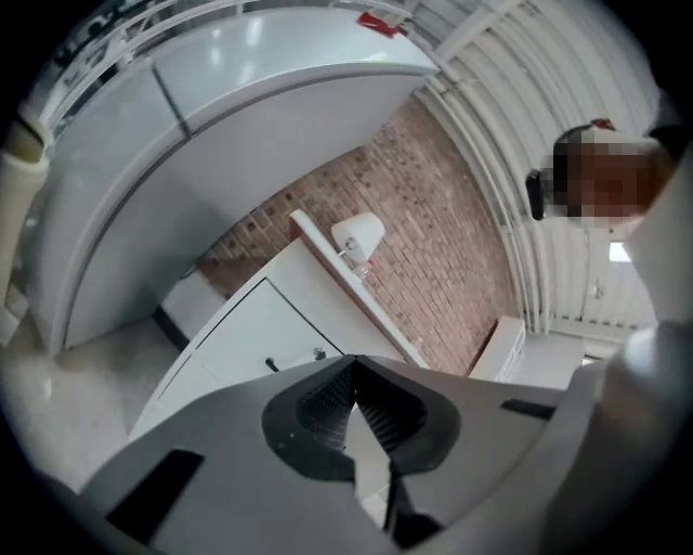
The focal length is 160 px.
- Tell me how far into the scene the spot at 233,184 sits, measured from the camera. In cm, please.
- Approximately 38.7 cm
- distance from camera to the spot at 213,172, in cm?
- Approximately 28.7 cm
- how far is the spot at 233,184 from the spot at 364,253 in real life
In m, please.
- Approximately 0.508 m
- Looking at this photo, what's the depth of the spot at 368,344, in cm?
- Approximately 29.7 cm
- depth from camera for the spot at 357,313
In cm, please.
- Approximately 28.6 cm
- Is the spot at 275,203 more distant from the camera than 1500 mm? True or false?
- False
